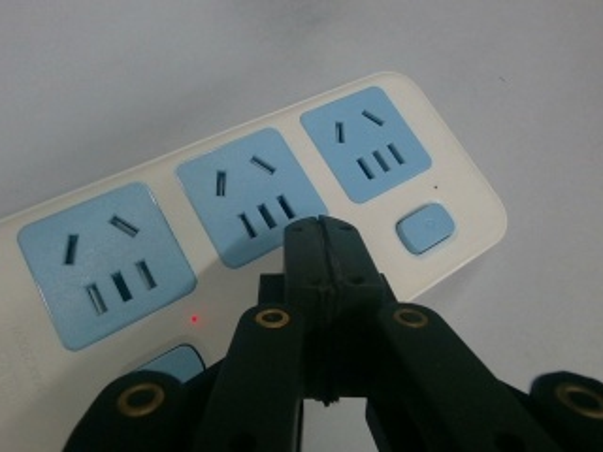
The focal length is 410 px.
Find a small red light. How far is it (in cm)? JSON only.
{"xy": [195, 317], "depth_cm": 10.3}
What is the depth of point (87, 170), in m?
0.14
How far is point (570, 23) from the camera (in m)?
0.22
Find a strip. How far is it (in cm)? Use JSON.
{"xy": [162, 234], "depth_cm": 10.7}
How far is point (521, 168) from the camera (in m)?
0.18
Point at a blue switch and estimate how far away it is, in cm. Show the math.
Location: (426, 228)
Edge pixels: (415, 212), (435, 244)
Size in pixels = √((435 − 415)² + (244 − 212)²) = 38 px
Physical size ≈ 1.1 cm
Depth = focal length × physical size ÷ size in pixels = 410 × 1.1 ÷ 38 = 11.9 cm
